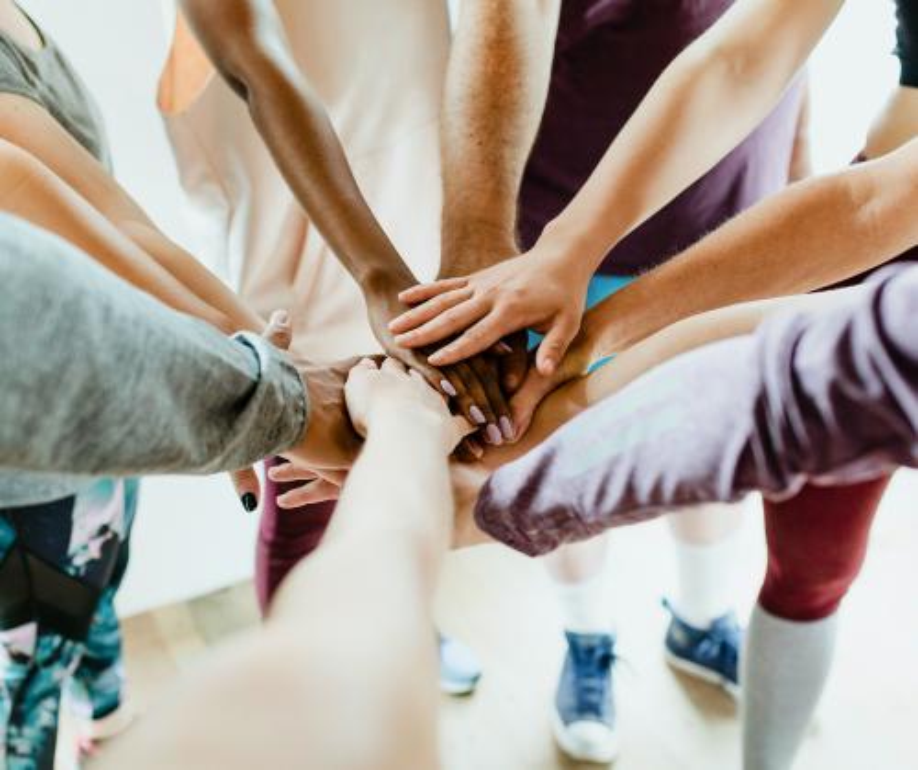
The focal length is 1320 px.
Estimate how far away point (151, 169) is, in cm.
219.9
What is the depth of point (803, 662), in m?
1.799
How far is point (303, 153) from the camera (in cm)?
174.7
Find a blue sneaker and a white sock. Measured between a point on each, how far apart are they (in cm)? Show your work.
Blue sneaker: at (586, 701), depth ≈ 213.9 cm
White sock: at (704, 581), depth ≈ 222.1 cm
Gap in the image plane ≈ 27.4 cm
Depth gap = 222.1 − 213.9 = 8.2 cm
Distance = √(gap in the image plane² + depth gap²) = √(27.4² + 8.2²) = 28.6 cm
